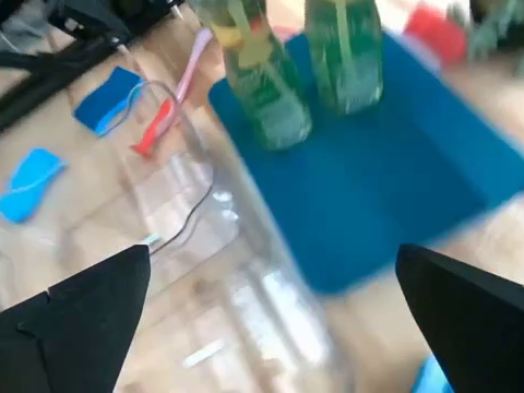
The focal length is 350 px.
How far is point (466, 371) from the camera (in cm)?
7.8
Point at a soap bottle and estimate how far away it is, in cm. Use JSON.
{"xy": [342, 21], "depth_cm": 29.4}
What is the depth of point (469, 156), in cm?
30.8
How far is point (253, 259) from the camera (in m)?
0.359
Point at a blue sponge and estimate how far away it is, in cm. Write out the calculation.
Location: (104, 103)
Opposite edges: (87, 127), (127, 71)
Size in pixels = √((127 − 87)² + (127 − 71)²) = 69 px
Real size ≈ 10.6 cm
Distance from the camera = focal length × real size / size in pixels = 350 × 10.6 / 69 = 53.8 cm
